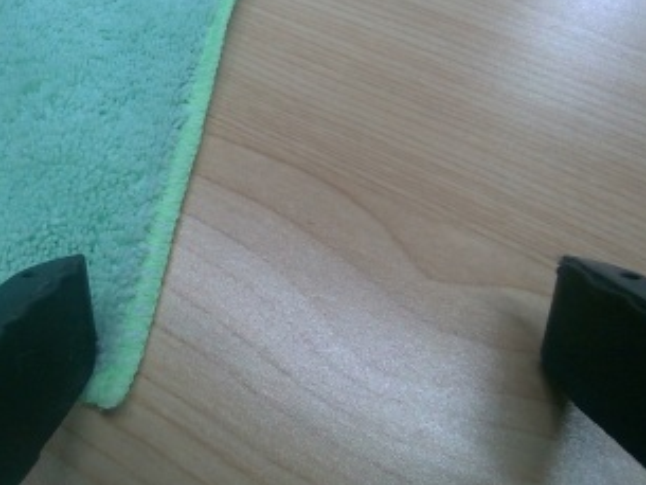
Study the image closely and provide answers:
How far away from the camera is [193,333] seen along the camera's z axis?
0.097 m

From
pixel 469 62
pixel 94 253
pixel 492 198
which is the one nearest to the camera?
pixel 94 253

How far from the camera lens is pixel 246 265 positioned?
105 mm

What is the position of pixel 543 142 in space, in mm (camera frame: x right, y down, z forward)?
(58, -26, 128)

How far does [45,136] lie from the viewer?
10.4 centimetres

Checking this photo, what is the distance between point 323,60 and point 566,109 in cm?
6.9

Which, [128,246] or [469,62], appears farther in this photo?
[469,62]

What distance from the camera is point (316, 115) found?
12.6cm

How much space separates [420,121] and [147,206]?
0.247ft

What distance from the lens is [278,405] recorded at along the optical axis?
9.2cm

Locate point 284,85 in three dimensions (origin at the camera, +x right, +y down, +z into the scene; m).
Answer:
(-0.011, -0.044, 0.130)

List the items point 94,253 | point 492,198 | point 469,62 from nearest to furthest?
point 94,253, point 492,198, point 469,62

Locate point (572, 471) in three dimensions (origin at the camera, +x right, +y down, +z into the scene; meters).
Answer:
(0.048, 0.044, 0.093)

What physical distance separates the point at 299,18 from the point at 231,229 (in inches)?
3.03

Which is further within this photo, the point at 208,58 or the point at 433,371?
the point at 208,58

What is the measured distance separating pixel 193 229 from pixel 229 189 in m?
0.014

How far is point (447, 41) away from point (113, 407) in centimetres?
13.5

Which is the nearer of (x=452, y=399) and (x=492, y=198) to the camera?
(x=452, y=399)

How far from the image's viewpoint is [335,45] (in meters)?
0.139

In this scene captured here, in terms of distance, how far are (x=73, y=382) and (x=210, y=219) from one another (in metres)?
0.049

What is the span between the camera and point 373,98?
13.0cm

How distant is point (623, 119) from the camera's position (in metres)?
0.134

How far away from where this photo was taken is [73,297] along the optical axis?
72 mm
